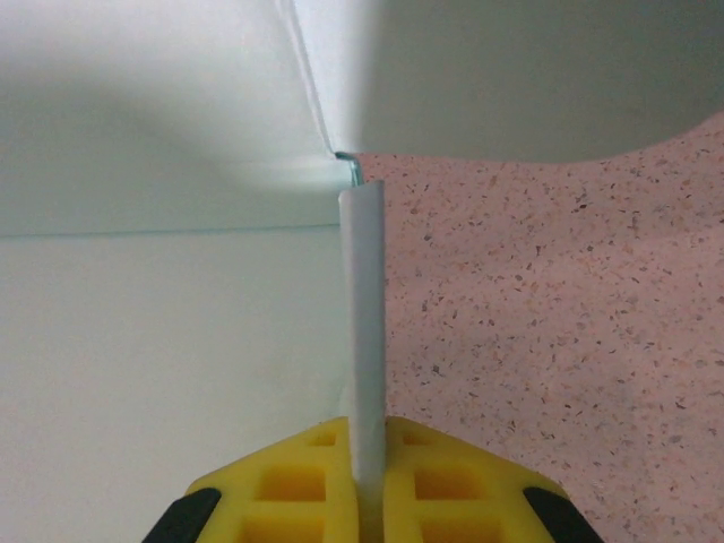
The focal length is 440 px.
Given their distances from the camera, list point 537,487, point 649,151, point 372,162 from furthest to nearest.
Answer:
point 372,162 → point 649,151 → point 537,487

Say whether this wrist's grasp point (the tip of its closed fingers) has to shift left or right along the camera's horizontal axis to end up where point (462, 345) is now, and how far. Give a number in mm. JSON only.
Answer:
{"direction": "right", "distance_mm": 46}

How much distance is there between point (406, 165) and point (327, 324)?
0.16m

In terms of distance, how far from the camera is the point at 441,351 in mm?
217

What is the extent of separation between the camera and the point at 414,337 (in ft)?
0.74

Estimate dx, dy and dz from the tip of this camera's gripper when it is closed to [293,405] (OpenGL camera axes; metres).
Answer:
(-0.019, 0.002, -0.017)

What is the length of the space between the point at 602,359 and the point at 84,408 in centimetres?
18.9

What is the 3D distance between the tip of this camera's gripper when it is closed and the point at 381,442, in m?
0.03

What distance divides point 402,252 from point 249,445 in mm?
146

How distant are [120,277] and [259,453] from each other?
0.217ft

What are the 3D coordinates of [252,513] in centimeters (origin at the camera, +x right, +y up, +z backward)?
(-1.5, -3.2, -5.9)

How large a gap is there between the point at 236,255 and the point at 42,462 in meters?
0.08

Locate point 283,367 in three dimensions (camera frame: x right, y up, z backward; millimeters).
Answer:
(-20, -23, -110)

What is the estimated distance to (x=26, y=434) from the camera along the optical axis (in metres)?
0.12

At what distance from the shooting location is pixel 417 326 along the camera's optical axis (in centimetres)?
22.5

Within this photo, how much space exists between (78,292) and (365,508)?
9.5 cm

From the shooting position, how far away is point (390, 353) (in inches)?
9.00

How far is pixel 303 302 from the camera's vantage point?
0.357 ft

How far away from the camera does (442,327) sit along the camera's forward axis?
0.721ft

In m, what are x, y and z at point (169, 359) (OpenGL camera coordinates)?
(-0.050, -0.021, -0.113)

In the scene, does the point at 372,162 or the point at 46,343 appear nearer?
the point at 46,343

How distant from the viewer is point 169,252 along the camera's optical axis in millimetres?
112

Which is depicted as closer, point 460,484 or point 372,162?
point 460,484

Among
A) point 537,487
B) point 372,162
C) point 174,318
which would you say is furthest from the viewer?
point 372,162

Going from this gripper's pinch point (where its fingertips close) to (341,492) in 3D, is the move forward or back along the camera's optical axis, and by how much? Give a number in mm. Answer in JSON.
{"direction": "back", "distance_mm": 31}

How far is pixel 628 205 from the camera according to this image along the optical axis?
19.5 cm
